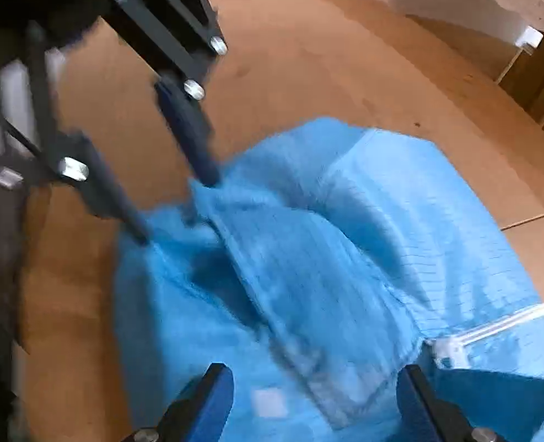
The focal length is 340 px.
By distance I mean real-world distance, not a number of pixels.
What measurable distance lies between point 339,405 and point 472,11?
1141 millimetres

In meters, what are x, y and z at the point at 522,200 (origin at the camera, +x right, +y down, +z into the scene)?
(0.270, -0.035, 0.298)

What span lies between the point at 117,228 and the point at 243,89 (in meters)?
0.222

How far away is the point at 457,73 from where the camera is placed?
1.571 feet

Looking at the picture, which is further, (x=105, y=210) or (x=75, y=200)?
(x=75, y=200)

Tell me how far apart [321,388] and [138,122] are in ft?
1.055

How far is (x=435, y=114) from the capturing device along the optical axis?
1.238 ft

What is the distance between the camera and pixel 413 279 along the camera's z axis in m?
0.174

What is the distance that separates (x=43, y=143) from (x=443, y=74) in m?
0.550

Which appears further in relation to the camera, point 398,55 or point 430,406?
point 398,55

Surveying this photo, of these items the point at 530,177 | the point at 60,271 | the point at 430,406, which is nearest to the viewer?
the point at 430,406

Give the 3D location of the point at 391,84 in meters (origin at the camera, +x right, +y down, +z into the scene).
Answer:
(0.152, -0.190, 0.412)

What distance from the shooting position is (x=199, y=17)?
5.48 inches

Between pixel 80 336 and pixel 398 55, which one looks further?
pixel 398 55

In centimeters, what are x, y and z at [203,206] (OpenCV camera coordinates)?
(-3.8, -0.9, 18.6)

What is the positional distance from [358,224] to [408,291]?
4.9 cm

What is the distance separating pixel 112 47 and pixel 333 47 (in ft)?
1.207

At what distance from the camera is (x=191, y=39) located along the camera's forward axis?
0.456 ft

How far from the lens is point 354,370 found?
0.480 feet

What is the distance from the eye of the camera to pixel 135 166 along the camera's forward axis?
299 millimetres

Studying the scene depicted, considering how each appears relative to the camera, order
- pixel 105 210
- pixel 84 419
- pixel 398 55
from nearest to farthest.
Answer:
pixel 105 210, pixel 84 419, pixel 398 55

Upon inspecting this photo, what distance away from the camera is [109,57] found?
0.459 meters

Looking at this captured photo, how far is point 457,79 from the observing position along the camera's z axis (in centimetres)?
46.2
